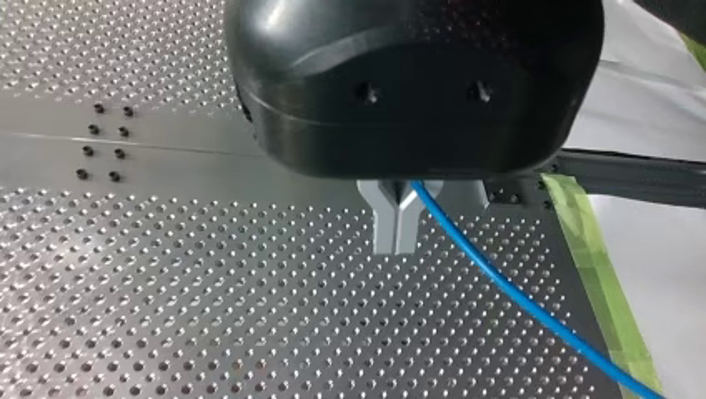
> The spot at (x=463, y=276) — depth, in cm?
I'd say 55.1 centimeters.
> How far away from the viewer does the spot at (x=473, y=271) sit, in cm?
Depth: 55.7 centimeters.
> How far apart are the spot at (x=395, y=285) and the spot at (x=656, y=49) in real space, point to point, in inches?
About 28.7 inches apart.
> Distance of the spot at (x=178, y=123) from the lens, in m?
The depth is 0.574 meters.
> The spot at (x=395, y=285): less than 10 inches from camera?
no
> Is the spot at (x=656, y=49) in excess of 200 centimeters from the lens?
no
